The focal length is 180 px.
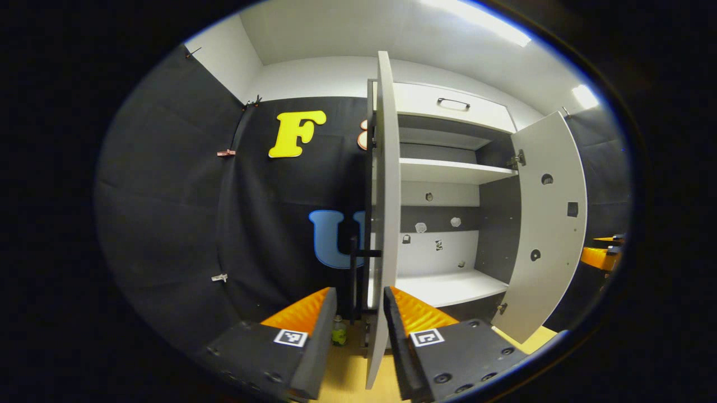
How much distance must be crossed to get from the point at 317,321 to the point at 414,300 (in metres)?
0.07

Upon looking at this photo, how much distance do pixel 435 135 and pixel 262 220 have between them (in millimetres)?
869

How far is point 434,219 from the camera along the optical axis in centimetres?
71.3

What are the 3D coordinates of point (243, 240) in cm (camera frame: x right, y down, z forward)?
(-57.9, 21.5, 76.6)

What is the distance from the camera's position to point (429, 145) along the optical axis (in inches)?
28.33

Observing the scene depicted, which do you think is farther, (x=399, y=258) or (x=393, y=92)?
(x=399, y=258)

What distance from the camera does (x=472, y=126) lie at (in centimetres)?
44.0

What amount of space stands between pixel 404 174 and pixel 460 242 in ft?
1.45

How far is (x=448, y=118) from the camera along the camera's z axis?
42.7 cm

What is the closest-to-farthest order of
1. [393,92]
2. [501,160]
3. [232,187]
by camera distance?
[393,92] → [501,160] → [232,187]

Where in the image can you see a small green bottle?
[338,330]

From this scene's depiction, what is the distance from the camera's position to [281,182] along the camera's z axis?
0.80 m

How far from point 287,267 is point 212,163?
0.69 metres

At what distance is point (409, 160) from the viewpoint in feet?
1.39

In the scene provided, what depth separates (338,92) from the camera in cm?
89.9

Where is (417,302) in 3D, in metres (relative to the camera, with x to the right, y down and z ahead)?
(0.042, 0.078, 0.102)

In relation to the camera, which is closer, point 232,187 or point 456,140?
point 456,140

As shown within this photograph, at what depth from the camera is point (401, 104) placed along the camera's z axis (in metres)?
0.43
